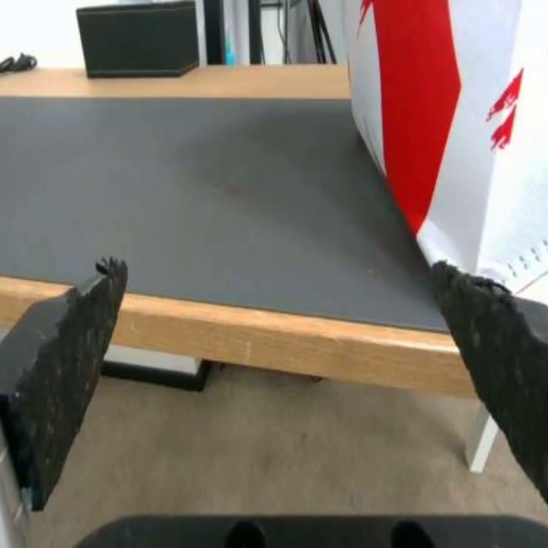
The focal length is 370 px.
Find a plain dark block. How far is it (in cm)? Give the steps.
Pixel: (143, 39)
Edges: (81, 44), (196, 37)
Size in pixels = sqrt((196 - 81)^2 + (44 - 37)^2) = 115 px
True size: about 22.3 cm
Distance from the camera = focal length * true size / size in pixels = 370 * 22.3 / 115 = 71.7 cm
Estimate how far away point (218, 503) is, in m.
0.984
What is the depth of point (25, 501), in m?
0.079
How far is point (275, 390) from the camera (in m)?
1.241
